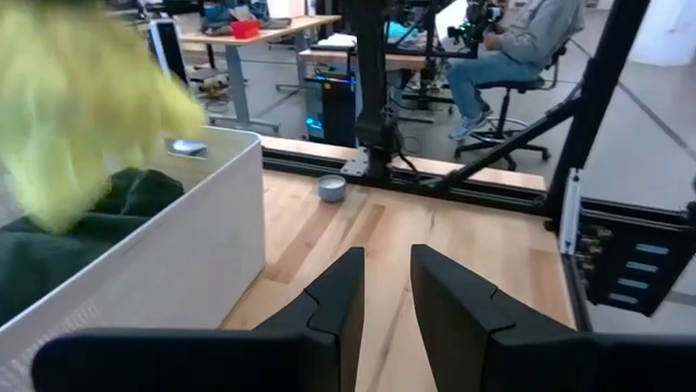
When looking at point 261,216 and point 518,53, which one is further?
point 518,53

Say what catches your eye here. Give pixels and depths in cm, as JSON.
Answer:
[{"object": "seated person", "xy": [512, 54], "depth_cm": 231.6}]

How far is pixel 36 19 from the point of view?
0.29 metres

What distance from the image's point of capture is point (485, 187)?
0.77m

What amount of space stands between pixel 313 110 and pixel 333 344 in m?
2.94

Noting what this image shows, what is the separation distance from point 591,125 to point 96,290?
699mm

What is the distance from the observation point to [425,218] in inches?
28.35

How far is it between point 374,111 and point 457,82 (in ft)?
6.75

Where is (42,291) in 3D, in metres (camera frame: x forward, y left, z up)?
(0.342, 0.298, -0.093)

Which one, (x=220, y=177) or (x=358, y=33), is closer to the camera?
(x=220, y=177)

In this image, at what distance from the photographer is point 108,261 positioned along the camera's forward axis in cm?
28.1

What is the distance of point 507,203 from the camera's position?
730 millimetres

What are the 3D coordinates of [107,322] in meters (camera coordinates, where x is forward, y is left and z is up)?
(0.293, 0.201, -0.105)

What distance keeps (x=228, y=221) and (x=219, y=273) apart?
67 millimetres

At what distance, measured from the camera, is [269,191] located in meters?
0.80

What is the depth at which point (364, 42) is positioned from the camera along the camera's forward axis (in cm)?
60.7

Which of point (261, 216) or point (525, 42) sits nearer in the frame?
point (261, 216)

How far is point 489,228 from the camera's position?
694mm
